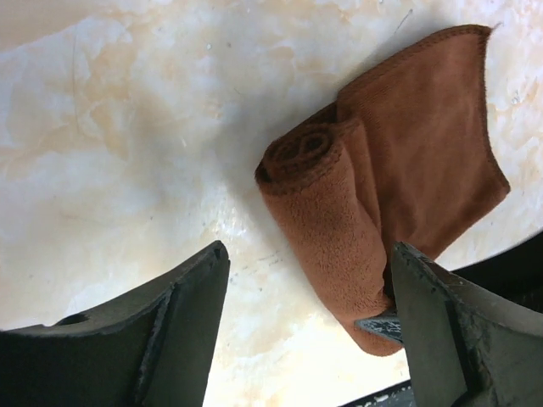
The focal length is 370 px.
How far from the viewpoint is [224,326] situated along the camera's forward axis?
0.214 meters

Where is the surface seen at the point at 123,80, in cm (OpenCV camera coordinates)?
(-5.9, -5.0, 15.3)

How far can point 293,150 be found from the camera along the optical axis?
17.9 centimetres

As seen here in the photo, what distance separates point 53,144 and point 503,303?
16.1cm

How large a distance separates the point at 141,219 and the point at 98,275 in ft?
0.102

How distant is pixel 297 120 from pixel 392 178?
0.076 meters

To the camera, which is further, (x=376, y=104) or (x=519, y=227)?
(x=519, y=227)

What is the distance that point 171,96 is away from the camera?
16.3 centimetres

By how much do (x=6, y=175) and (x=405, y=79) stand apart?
20.0 cm

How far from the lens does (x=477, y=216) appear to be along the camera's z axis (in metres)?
0.286

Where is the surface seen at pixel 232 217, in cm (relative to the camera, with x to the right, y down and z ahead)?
(-2.0, 0.7, 19.5)

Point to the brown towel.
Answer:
(367, 195)

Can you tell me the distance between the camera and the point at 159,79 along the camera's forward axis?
6.26 inches

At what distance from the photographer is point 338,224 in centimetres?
17.5

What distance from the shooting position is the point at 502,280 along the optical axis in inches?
6.39

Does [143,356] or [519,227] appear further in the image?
[519,227]

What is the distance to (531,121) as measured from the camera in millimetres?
302
